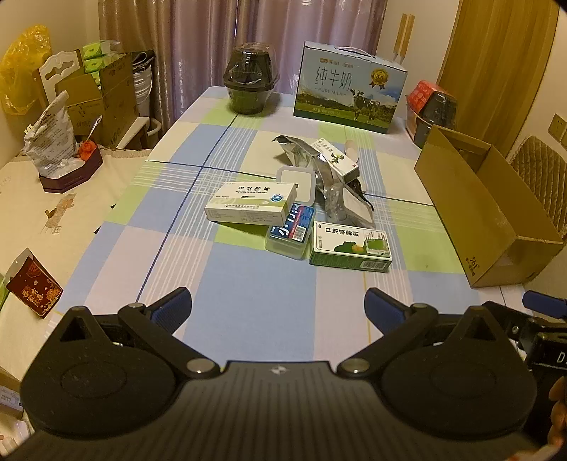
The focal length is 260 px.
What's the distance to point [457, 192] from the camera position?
Roughly 39.7 centimeters.
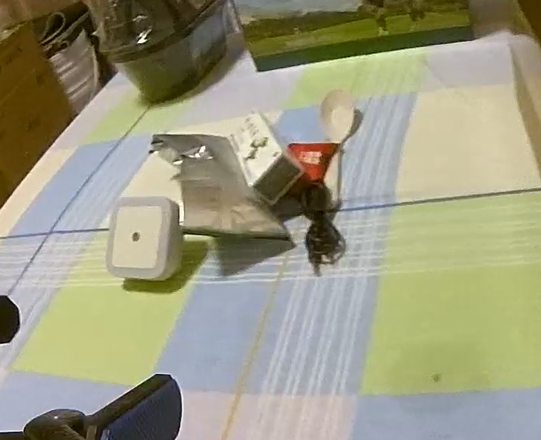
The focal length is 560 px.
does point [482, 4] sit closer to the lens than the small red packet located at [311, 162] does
Nope.
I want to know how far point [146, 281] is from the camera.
Roughly 44.8 centimeters.
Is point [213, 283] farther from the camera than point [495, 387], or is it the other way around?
Point [213, 283].
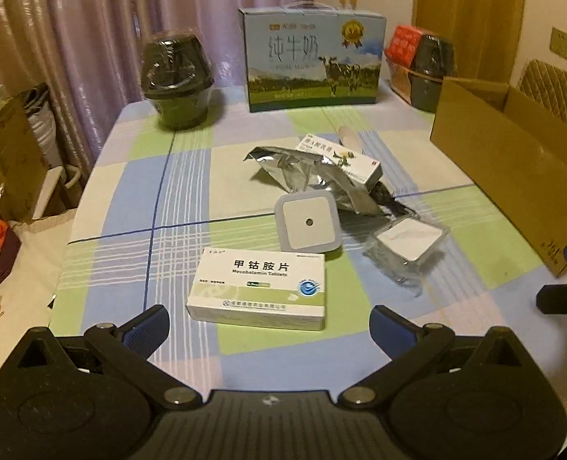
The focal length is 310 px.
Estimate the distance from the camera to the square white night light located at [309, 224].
Roughly 30.4 centimeters.
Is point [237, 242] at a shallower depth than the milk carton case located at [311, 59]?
Yep.
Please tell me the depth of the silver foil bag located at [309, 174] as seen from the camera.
Roughly 34.3 centimeters.
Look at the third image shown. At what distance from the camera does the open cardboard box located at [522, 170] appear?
Roughly 30.9 centimeters.
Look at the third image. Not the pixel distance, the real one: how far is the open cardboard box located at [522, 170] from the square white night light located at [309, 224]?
Roughly 30.2 centimeters.
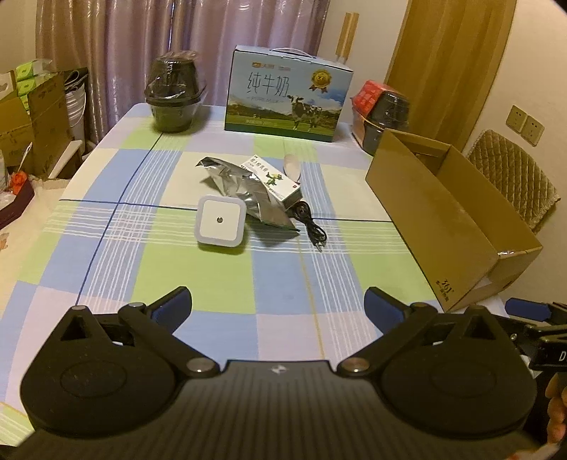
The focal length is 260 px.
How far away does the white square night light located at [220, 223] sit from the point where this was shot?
Roughly 32.8 centimeters.
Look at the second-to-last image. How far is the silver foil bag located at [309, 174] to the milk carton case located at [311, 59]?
Roughly 29.1 centimeters.
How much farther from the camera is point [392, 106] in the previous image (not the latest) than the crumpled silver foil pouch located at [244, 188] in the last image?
23.0 centimeters.
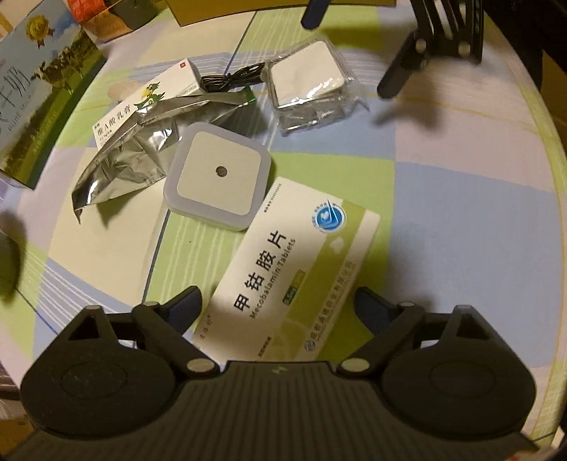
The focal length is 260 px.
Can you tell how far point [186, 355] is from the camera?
Roughly 6.4 centimeters.
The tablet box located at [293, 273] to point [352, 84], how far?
Roughly 14.5 centimeters.
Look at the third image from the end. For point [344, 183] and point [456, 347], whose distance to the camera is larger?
Point [344, 183].
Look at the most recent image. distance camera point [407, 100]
Roughly 19.3 centimeters.
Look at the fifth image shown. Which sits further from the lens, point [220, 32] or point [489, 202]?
Point [220, 32].
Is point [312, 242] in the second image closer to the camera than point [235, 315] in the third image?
Nope.
